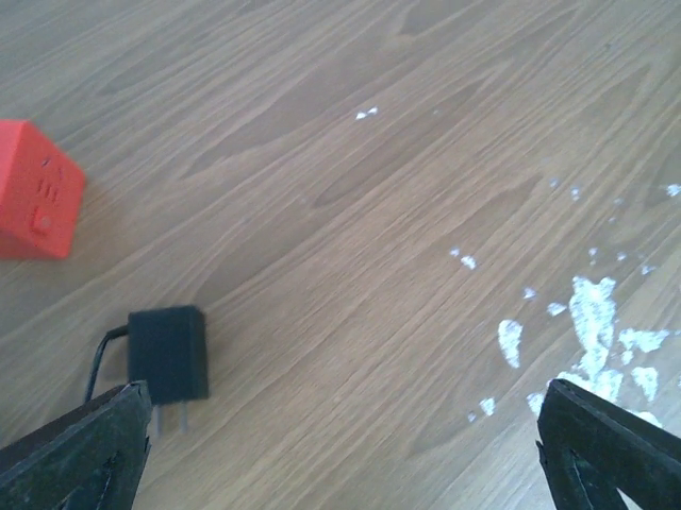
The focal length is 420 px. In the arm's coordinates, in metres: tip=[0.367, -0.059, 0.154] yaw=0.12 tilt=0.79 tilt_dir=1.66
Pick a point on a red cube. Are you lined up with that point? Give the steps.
Red cube: at (40, 181)
Spot straight below the gripper: (334, 410)
Gap right in the picture: about -0.158 m
Gap up in the picture: about 0.117 m
Picture right, in the arm's axes = (cos(yaw), sin(yaw)) = (cos(0.12), sin(0.12)) = (0.993, 0.120)
Picture up, in the arm's axes = (-sin(yaw), cos(yaw)) = (-0.120, 0.993)
Move = gap right * picture right + gap up * picture up = -0.158 * (0.993, 0.120) + 0.117 * (-0.120, 0.993) = (-0.171, 0.097) m
Goal = tip + move = (0.367, -0.059) + (-0.171, 0.097) = (0.196, 0.038) m
Distance to move = sqrt((-0.171)^2 + 0.097^2) = 0.197 m
Lined up (within 0.02 m)? 0.197 >= 0.02, so no
